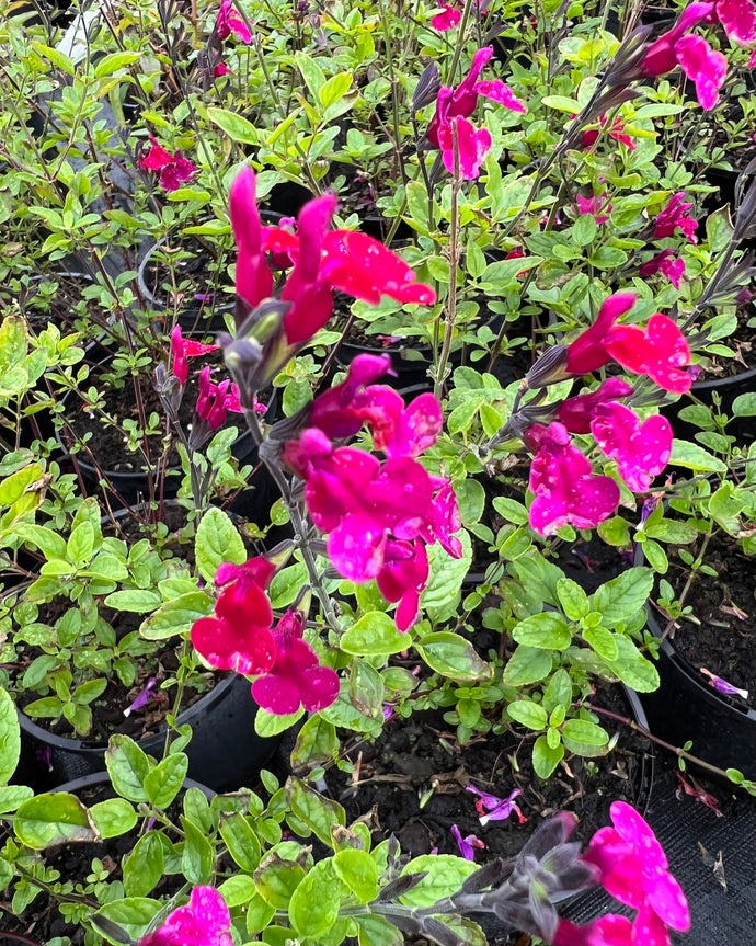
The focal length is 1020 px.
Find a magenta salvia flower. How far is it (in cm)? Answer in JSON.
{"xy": [565, 483], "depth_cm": 29.3}
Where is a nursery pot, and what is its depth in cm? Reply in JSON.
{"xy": [206, 748], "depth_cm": 47.8}
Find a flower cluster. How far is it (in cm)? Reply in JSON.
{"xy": [373, 487], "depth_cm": 23.6}
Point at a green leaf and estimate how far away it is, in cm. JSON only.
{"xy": [53, 821], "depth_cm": 28.4}
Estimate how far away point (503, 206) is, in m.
0.421
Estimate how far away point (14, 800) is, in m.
0.285
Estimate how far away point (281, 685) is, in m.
0.297
